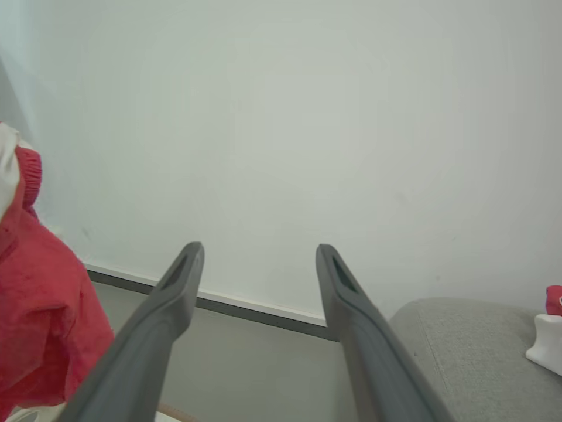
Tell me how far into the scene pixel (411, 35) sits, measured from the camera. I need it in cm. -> Estimated at 57.5 cm.
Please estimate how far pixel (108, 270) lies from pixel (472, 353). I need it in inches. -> Roughly 38.1 in.
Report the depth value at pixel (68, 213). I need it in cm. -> 85.8 cm or so.
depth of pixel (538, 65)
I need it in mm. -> I'd say 546 mm.
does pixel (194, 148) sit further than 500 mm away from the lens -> Yes.
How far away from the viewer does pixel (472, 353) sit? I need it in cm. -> The depth is 33.8 cm.
